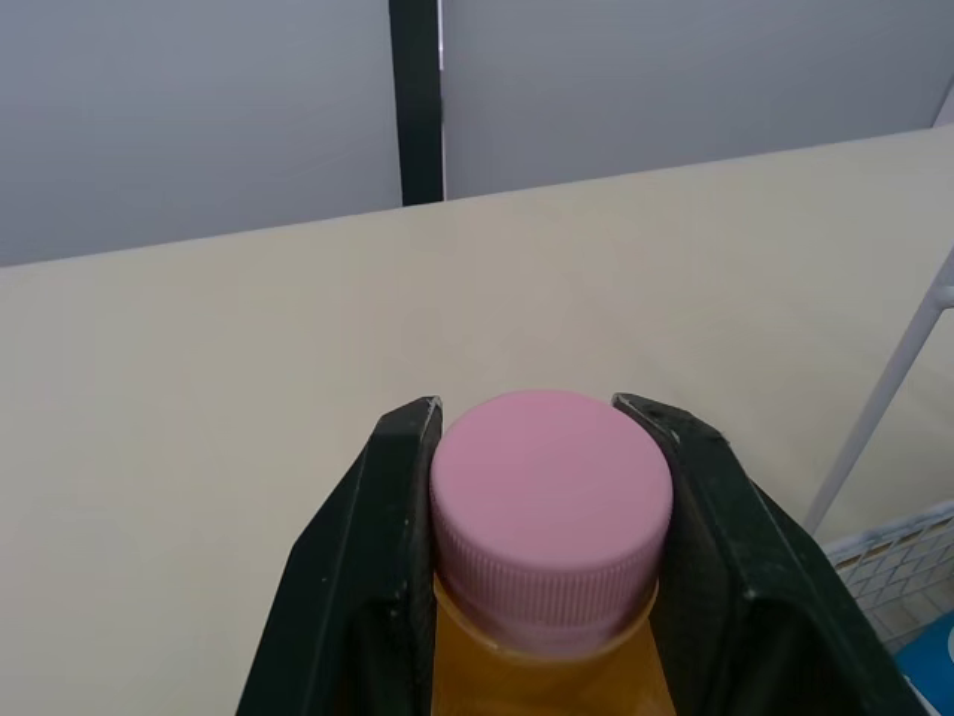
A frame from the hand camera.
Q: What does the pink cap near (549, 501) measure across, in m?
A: 0.028 m
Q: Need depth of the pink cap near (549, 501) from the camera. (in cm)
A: 7.0 cm
